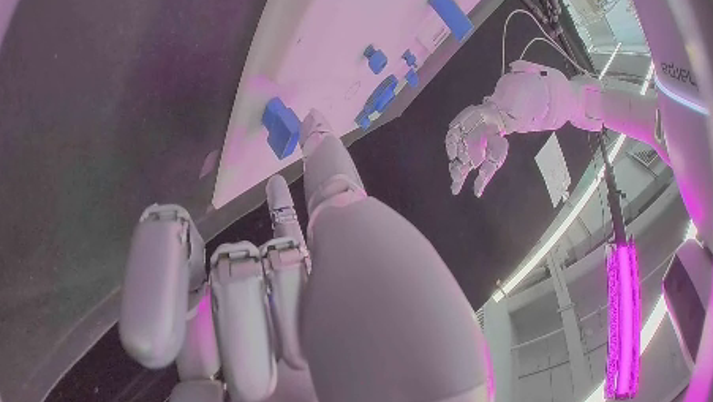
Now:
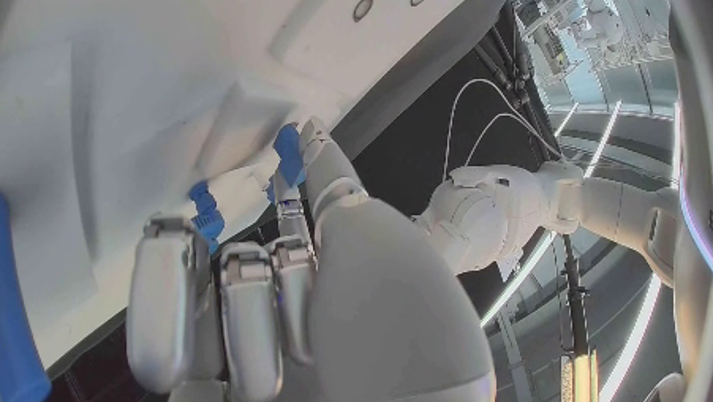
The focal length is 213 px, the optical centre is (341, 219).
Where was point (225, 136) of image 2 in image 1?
[426, 24]
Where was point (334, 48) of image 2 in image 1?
out of view
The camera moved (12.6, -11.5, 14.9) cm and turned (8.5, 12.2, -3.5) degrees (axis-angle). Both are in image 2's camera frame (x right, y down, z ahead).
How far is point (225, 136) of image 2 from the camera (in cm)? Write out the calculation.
In image 1: (426, 24)
Lens distortion: too large to triangulate
Depth by eye ≈ 9.9 cm
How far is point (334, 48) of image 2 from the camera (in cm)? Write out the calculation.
In image 1: out of view, so can't triangulate
Depth by eye ≈ 10.2 cm
